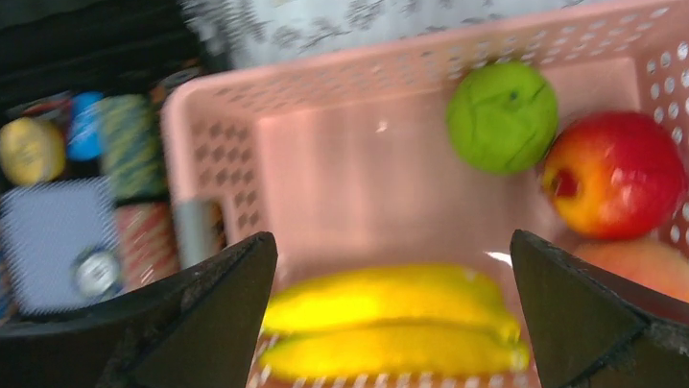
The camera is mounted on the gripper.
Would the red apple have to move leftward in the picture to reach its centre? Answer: yes
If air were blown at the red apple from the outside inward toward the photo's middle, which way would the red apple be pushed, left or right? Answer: left
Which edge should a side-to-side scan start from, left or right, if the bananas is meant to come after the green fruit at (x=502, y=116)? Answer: right
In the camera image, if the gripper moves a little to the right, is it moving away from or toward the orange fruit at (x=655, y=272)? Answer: toward
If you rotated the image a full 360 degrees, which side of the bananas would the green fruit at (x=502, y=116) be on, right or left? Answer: right
